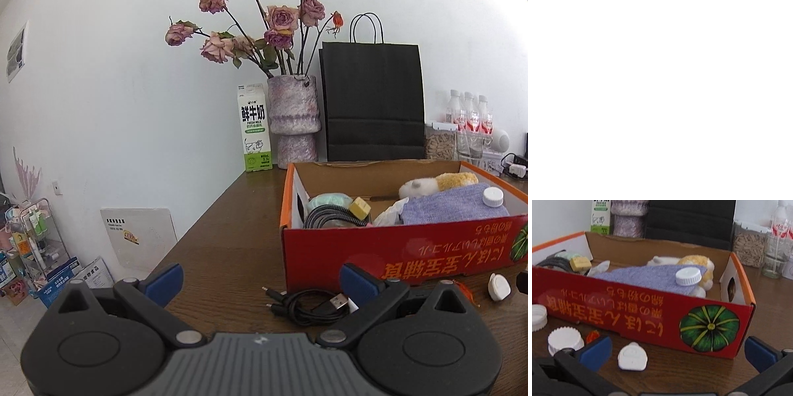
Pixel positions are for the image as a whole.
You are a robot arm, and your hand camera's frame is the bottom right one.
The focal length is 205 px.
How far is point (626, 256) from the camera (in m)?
0.426
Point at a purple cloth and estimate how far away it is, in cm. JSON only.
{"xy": [648, 277], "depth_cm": 25.6}
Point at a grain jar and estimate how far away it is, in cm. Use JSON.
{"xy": [750, 247], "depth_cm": 56.6}
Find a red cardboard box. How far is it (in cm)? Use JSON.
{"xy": [629, 307], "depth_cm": 20.3}
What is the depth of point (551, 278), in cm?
20.4
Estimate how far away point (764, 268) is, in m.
0.543
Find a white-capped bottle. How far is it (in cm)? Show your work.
Pixel: (688, 277)
Opposite edges: (675, 278), (701, 275)
Apparent span = sqrt((701 - 675)^2 + (278 - 275)^2) = 26 px
Physical span: about 2.9 cm
Distance = focal length * physical span / apparent span = 205 * 2.9 / 26 = 22.9 cm
